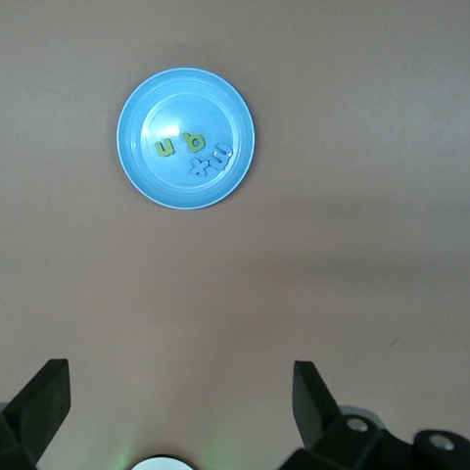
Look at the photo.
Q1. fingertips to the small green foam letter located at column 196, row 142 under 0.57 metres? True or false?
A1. true

